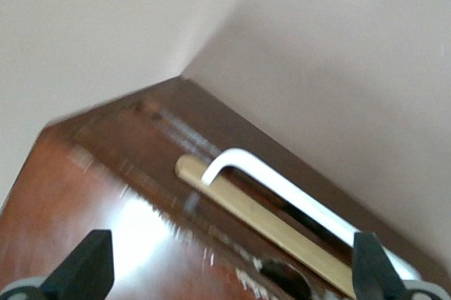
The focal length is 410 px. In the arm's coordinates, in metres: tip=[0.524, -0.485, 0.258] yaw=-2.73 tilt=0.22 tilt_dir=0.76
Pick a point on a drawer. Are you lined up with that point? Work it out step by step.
Drawer: at (181, 284)
Going straight down, the gripper lands at: (302, 118)
Gap right in the image: about -0.047 m
Gap up in the image: about -0.056 m
Image right, in the arm's axes = (cos(yaw), sin(yaw)) = (cos(-2.73), sin(-2.73)) = (-0.916, -0.400)
Image up, in the arm's axes = (-sin(yaw), cos(yaw)) = (0.400, -0.916)
Move = gap right * image right + gap up * image up = -0.047 * (-0.916, -0.400) + (-0.056) * (0.400, -0.916) = (0.021, 0.070) m
Goal = tip + move = (0.524, -0.485) + (0.021, 0.070) = (0.545, -0.415) m
Distance to move = sqrt(0.021^2 + 0.070^2) = 0.073 m
Lined up (within 0.02 m)? 0.073 >= 0.02, so no
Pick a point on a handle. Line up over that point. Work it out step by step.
Handle: at (287, 184)
Going straight down, the gripper lands at: (302, 118)
Gap right in the image: about 0.006 m, ignoring height (the point only appears left of the landing spot because of the viewpoint)
Gap up in the image: about -0.014 m
Image right, in the arm's axes = (cos(yaw), sin(yaw)) = (cos(-2.73), sin(-2.73)) = (-0.916, -0.400)
Image up, in the arm's axes = (-sin(yaw), cos(yaw)) = (0.400, -0.916)
Move = gap right * image right + gap up * image up = 0.006 * (-0.916, -0.400) + (-0.014) * (0.400, -0.916) = (-0.011, 0.010) m
Goal = tip + move = (0.524, -0.485) + (-0.011, 0.010) = (0.513, -0.475) m
Distance to move = sqrt((-0.011)^2 + 0.010^2) = 0.015 m
Lined up before moving (within 0.02 m)? 0.015 < 0.02, so yes
